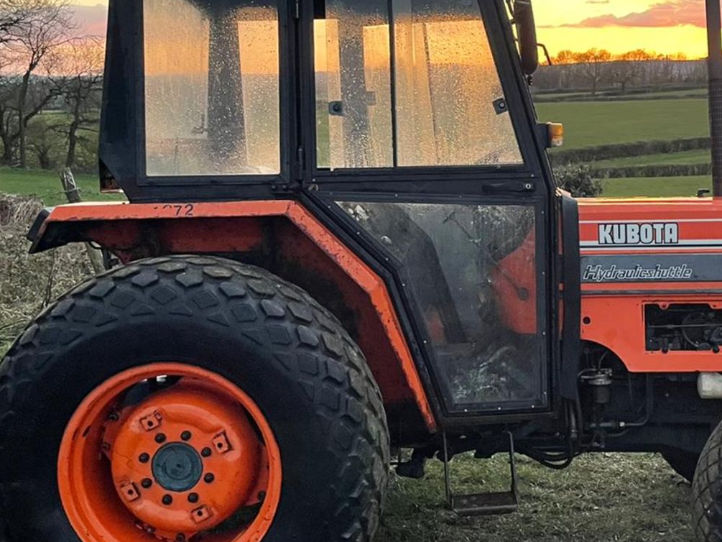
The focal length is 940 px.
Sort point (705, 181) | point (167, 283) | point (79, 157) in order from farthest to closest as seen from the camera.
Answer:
point (79, 157) > point (705, 181) > point (167, 283)

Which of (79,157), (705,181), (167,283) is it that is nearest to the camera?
(167,283)

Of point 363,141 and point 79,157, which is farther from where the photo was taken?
point 79,157

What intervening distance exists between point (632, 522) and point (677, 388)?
2.73 feet

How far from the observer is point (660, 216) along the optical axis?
3603 mm

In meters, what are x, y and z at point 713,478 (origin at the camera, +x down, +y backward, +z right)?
(0.72, -3.19, 1.22)

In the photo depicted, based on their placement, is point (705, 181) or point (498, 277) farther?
point (705, 181)

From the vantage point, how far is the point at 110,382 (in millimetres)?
3209

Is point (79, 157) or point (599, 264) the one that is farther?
point (79, 157)

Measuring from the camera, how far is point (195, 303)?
315 centimetres

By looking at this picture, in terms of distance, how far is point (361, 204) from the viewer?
3391mm

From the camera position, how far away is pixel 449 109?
3.41m

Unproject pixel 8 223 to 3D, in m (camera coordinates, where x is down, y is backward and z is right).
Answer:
(-0.71, -14.18, -5.07)

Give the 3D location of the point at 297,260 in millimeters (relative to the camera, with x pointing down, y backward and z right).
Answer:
(-41, -3546, -231)

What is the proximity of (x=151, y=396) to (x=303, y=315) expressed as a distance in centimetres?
62

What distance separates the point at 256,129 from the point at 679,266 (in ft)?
5.55

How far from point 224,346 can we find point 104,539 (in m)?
0.81

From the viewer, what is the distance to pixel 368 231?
340 cm

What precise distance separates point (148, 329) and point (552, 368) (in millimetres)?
1461

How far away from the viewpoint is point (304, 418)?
10.3 ft

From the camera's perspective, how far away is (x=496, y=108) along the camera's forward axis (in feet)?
11.2

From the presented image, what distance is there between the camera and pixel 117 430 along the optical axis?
3.37 m

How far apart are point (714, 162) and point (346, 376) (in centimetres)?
191
